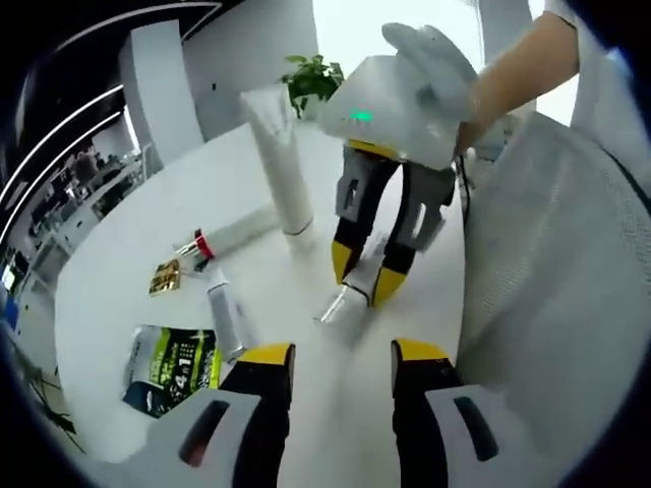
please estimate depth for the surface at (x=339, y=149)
0.527 meters
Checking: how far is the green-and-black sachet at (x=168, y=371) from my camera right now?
0.150 meters
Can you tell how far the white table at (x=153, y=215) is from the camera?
0.425 meters
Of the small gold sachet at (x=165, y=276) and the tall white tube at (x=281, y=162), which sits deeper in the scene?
The small gold sachet
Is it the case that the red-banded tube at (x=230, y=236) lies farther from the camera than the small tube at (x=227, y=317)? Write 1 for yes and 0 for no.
1
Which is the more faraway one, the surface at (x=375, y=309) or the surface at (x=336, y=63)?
The surface at (x=336, y=63)
